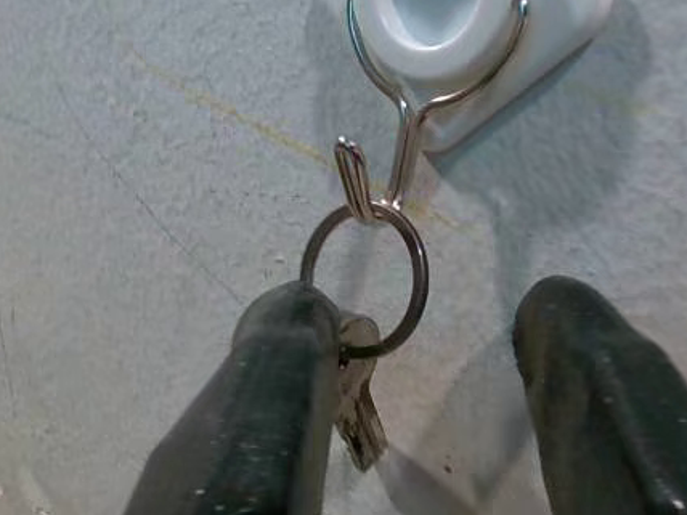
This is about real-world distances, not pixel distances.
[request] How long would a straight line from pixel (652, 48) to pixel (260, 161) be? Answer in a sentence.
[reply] Pixel (260, 161) lies at a distance from pixel (652, 48) of about 8.2 cm.
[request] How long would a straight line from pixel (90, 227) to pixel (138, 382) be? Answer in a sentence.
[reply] Pixel (138, 382) lies at a distance from pixel (90, 227) of about 4.6 cm.
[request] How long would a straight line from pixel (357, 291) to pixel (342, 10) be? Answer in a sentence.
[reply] Pixel (342, 10) lies at a distance from pixel (357, 291) of about 5.5 cm.
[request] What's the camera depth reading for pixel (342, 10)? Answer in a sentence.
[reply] Along the camera's viewing axis, pixel (342, 10) is 11.8 cm out.
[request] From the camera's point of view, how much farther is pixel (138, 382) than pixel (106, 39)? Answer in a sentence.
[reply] Pixel (138, 382) sits deeper in the scene than pixel (106, 39), by 2.5 cm.
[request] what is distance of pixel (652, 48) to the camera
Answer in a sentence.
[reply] Along the camera's viewing axis, pixel (652, 48) is 9.1 cm out.
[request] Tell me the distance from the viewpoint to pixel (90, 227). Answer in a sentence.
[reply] Looking through the camera, pixel (90, 227) is about 18.8 cm away.
